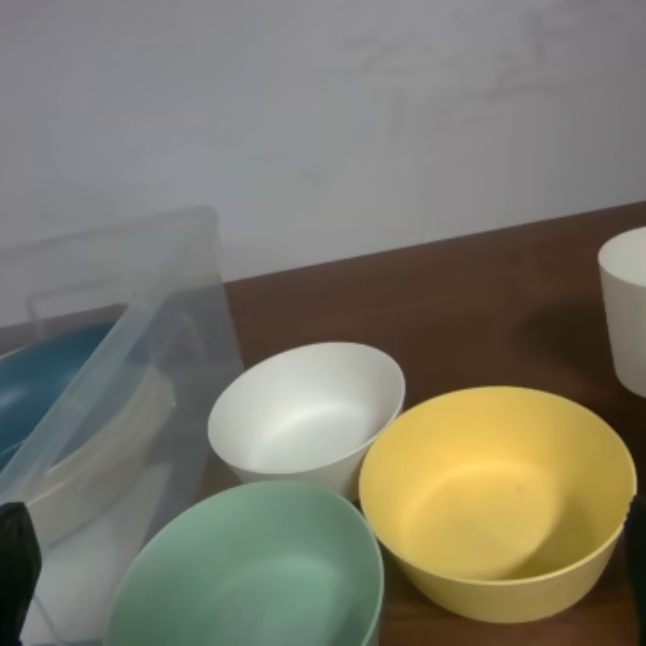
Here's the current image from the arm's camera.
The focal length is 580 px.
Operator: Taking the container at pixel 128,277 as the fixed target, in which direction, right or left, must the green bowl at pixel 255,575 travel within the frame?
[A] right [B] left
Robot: [B]
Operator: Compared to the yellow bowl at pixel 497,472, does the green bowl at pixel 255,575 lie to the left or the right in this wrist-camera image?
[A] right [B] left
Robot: [B]
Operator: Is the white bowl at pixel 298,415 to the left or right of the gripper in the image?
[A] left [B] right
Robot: [A]
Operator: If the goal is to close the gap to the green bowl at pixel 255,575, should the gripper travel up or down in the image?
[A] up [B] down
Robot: [B]
